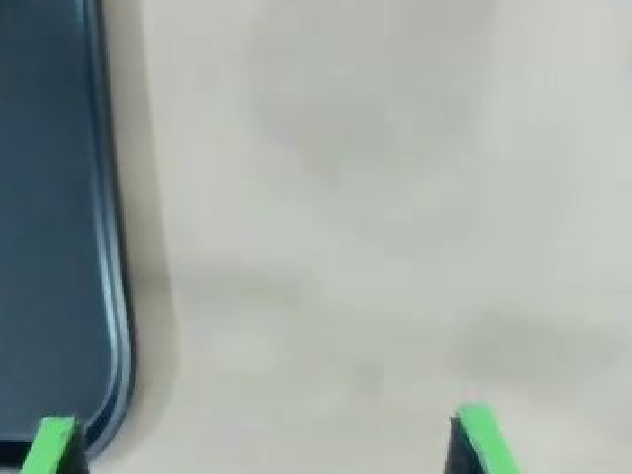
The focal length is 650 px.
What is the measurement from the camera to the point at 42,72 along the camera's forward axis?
26.9 centimetres

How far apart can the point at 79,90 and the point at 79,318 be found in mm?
99

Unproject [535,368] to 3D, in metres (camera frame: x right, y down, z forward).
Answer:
(0.080, 0.047, 0.222)

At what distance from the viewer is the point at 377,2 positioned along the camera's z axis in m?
0.236

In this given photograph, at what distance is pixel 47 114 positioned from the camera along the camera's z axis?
268 mm

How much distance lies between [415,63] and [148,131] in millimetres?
111

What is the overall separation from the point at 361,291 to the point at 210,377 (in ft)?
0.229

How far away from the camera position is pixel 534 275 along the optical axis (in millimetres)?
223

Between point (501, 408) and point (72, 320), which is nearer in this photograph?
point (501, 408)

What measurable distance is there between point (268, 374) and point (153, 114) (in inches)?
4.53

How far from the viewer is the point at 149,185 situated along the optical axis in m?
0.259

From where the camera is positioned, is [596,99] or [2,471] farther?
[2,471]

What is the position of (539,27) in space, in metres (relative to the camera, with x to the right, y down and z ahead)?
(0.083, -0.077, 0.222)

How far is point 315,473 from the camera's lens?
24.1 cm

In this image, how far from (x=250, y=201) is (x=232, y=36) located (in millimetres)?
67

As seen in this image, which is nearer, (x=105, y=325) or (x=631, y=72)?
(x=631, y=72)

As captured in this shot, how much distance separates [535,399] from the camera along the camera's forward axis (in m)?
0.222

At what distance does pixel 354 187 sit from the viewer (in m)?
0.239

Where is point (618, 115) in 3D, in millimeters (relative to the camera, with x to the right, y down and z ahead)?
(110, -44, 216)

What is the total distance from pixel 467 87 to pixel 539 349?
9.7 centimetres

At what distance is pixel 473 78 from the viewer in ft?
0.749
